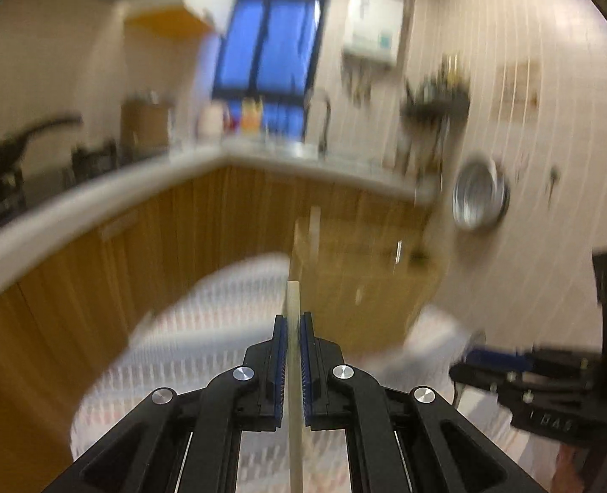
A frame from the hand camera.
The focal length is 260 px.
Relative to the camera, the spot at pixel (412, 404) sits at a depth of sixty-one millimetres.
The spot at pixel (447, 240) appears at a camera distance of one thousand seven millimetres.
From the viewpoint, the spot at pixel (292, 205) is farther than the spot at pixel (84, 369) by approximately eight hundred fifty-three millimetres.
From the lens, the spot at pixel (202, 202) is about nine hundred ninety-seven millimetres away.
For the spot at pixel (240, 288) versus the spot at pixel (259, 112), closer to the camera is the spot at pixel (240, 288).
The distance from the spot at pixel (412, 404) to the spot at pixel (202, 202) is one thousand fifty-eight millimetres.
The distance separating the spot at pixel (240, 288) and the spot at pixel (447, 240) is roughly nine hundred fifty millimetres.
As the crow flies, the spot at pixel (84, 369) to the spot at pixel (292, 205) is one thousand sixty-four millimetres.
